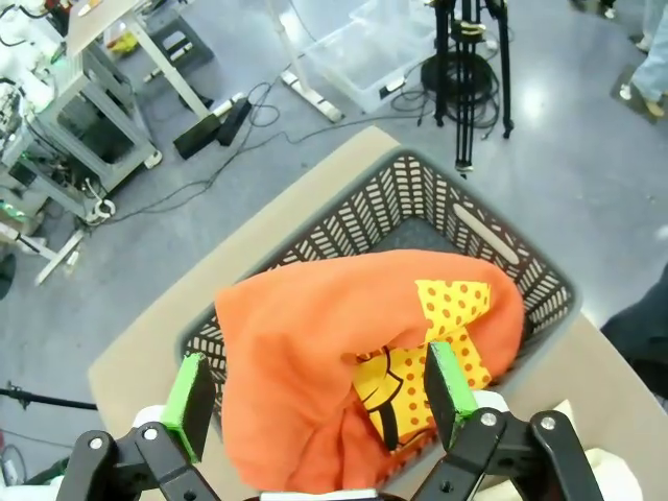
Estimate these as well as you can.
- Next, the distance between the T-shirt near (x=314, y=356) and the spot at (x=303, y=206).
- 303 mm
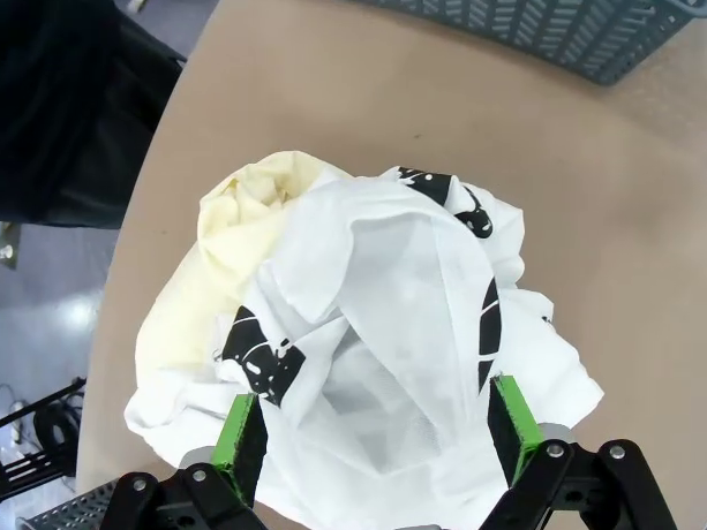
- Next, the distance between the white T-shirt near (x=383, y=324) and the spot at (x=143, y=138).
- 540 mm
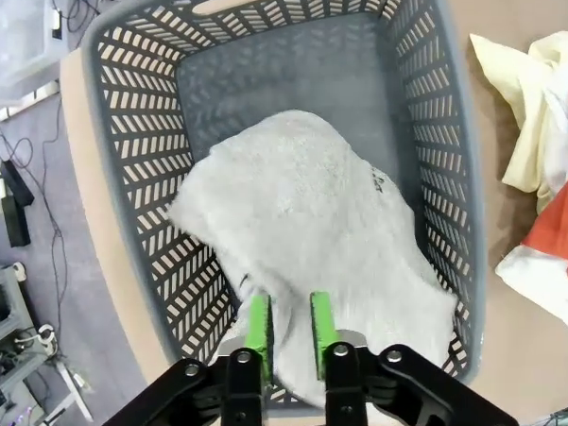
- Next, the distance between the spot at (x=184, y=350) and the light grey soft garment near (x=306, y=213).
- 142 mm
